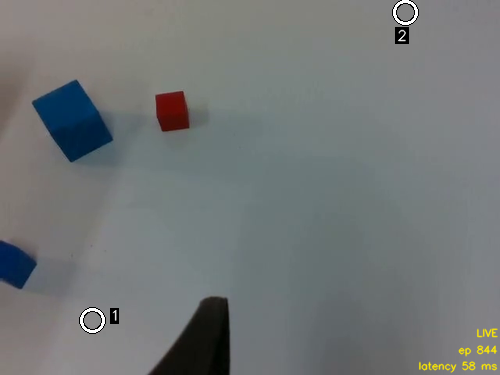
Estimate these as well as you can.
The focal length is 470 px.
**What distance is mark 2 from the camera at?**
Somewhere near 58.2 cm.

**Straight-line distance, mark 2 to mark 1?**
approx 49.4 cm

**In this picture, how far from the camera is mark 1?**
41.4 cm, roughly.

